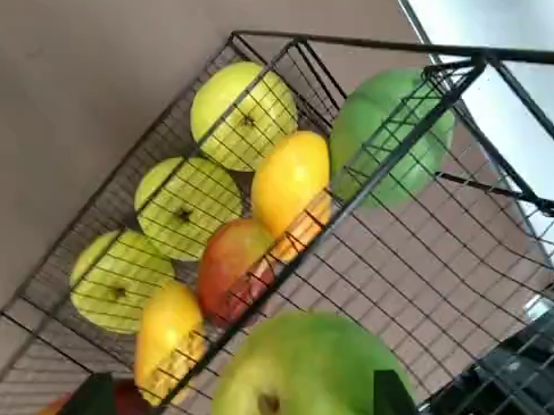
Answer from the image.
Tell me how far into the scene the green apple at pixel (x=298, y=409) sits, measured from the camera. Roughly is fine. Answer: approximately 15 cm
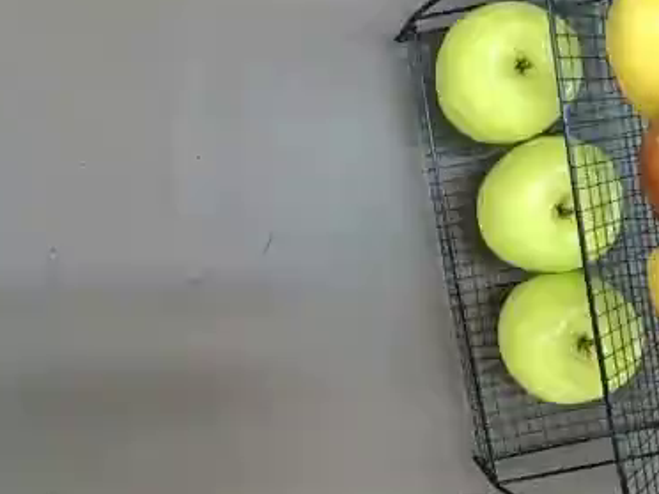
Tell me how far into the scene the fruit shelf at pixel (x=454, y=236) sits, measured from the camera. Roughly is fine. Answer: approximately 62 cm
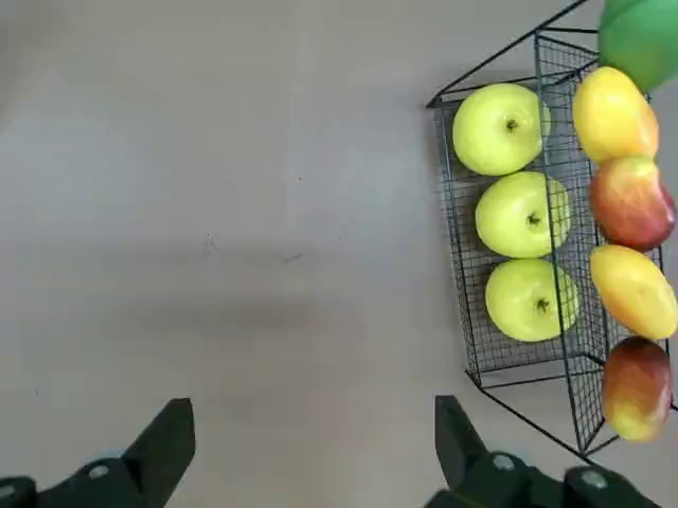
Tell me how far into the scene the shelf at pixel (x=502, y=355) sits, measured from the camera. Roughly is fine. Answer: approximately 60 cm
